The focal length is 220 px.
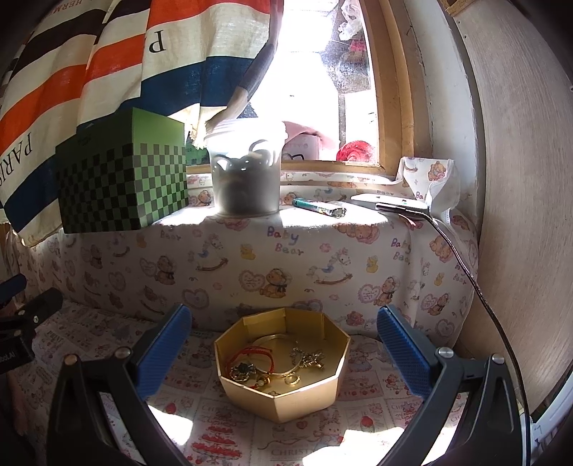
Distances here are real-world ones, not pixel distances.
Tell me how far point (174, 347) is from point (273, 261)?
14.9 cm

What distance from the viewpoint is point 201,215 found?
234mm

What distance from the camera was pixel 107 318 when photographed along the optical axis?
236 millimetres

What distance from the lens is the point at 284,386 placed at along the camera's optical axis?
6.68 inches

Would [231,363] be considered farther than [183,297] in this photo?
No

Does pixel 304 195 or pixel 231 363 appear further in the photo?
pixel 304 195

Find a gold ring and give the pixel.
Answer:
(291, 380)

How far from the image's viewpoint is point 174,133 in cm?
24.4

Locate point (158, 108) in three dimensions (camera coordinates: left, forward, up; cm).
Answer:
(16.3, 20.9, 17.1)

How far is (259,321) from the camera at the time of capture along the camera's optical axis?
9.22 inches

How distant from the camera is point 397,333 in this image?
81mm

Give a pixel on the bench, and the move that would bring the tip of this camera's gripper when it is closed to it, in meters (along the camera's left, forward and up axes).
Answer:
(214,422), offset (0.060, 0.000, -0.114)

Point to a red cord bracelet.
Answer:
(250, 354)

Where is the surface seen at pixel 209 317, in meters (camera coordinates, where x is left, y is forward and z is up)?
(0.092, 0.246, -0.092)

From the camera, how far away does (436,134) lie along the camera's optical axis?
26.5 centimetres

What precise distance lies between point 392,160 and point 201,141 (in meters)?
0.309

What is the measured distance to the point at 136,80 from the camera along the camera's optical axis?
0.704 ft

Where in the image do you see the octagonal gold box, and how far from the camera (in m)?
(282, 398), 0.123 m

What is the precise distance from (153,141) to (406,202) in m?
0.306

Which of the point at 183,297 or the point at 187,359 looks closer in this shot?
the point at 187,359

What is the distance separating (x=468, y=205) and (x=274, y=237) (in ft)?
0.863

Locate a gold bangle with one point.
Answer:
(287, 337)
